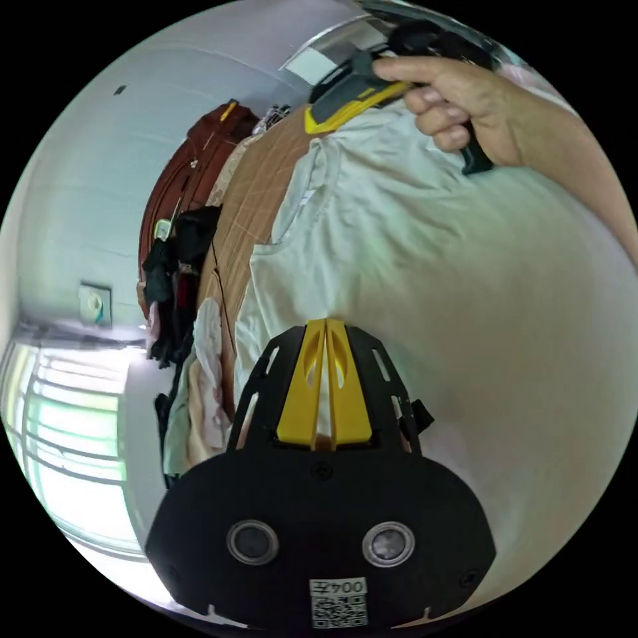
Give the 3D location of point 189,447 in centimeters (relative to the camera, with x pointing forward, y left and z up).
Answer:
(33.8, 33.6, -30.7)

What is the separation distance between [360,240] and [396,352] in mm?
121

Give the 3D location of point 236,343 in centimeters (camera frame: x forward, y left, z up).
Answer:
(34.1, 16.6, -3.5)

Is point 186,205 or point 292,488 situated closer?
point 292,488

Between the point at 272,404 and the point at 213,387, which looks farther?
the point at 213,387

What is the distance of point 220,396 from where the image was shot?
420 millimetres

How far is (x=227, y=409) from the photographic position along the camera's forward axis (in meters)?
0.438

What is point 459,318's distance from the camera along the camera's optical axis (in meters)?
0.114

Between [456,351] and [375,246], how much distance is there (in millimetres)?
121

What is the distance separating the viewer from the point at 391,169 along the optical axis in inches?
6.31

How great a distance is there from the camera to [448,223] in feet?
0.397

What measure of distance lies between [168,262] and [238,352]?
136.8 cm

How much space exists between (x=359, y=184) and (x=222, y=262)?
635 millimetres

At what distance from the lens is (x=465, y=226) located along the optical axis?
0.111 meters

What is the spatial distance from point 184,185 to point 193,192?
0.545 feet

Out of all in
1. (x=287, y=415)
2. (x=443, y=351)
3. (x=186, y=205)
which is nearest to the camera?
(x=287, y=415)

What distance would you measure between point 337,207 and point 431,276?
15.7 cm

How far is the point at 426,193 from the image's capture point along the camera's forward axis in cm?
13.3

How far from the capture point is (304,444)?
59 millimetres

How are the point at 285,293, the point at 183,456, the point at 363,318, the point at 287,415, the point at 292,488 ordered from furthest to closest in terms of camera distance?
the point at 183,456, the point at 285,293, the point at 363,318, the point at 287,415, the point at 292,488

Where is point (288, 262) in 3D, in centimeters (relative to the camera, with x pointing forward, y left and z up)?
(27.6, 5.3, 9.7)

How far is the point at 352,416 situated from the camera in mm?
68

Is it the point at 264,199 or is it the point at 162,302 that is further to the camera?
the point at 162,302
